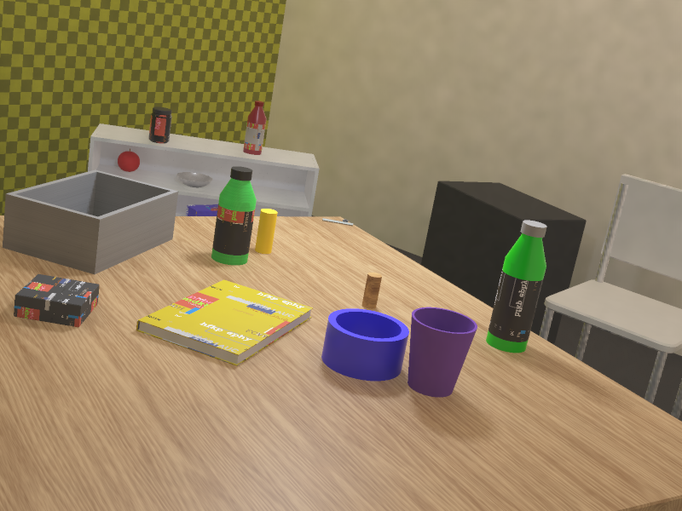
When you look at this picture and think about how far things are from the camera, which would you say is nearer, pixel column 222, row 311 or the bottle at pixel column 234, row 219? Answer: pixel column 222, row 311
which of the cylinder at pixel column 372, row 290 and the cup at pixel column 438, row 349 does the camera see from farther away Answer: the cylinder
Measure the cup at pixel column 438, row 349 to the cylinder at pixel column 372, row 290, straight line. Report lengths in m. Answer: 0.26 m
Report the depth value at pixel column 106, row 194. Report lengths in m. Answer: 1.40 m
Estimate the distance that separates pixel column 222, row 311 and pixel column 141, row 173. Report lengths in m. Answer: 2.19 m
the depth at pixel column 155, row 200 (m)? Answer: 1.31 m
